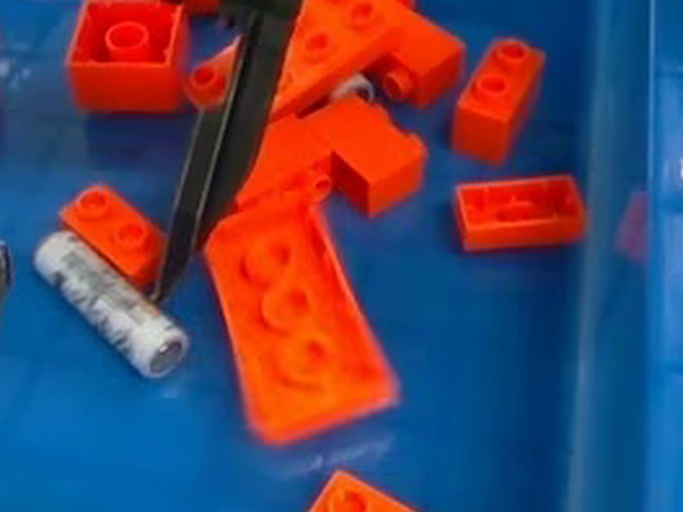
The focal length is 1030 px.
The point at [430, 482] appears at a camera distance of 21.9 centimeters.
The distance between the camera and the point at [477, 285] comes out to 25.0 centimeters.
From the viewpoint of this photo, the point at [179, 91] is 28.4 centimeters away.
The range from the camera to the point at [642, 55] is 23.5 centimeters.
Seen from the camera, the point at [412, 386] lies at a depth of 23.3 centimeters.
